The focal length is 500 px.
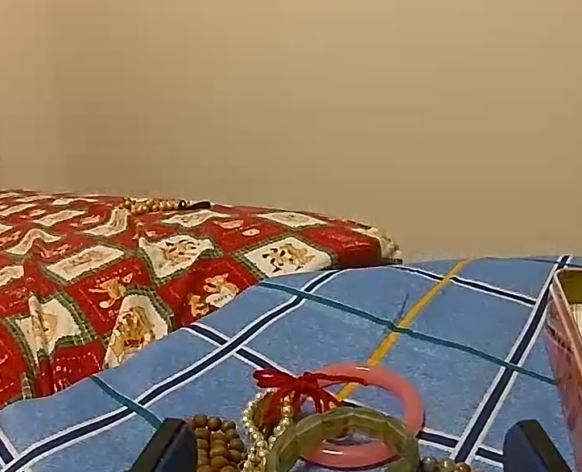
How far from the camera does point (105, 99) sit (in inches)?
76.62

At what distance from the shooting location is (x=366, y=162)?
147.3cm

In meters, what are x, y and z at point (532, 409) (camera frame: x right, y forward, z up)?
(0.131, 0.235, -0.093)

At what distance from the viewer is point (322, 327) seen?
1.067 feet

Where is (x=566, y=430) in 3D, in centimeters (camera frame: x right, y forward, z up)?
(14.3, 21.6, -10.0)

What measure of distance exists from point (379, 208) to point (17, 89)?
5.565 feet

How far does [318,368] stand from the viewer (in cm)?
28.5

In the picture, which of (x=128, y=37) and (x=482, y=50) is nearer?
(x=482, y=50)

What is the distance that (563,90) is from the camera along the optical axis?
111.2 centimetres

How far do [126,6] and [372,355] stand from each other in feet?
6.171

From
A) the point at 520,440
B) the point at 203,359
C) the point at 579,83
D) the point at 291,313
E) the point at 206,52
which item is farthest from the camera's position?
the point at 206,52

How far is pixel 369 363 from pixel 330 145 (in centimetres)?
127.7

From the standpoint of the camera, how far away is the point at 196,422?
0.220 meters

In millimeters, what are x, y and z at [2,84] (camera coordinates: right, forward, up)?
(-1313, 1898, 712)

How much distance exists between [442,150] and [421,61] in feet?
0.859

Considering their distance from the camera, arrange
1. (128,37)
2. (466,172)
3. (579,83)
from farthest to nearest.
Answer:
1. (128,37)
2. (466,172)
3. (579,83)

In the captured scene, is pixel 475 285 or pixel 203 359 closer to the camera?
pixel 203 359

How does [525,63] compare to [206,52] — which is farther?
[206,52]

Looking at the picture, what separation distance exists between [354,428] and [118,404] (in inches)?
5.08

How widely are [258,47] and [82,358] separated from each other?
1.377 meters

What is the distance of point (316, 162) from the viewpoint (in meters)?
1.558

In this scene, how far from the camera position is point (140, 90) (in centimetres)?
183.0

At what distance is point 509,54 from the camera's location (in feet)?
3.794
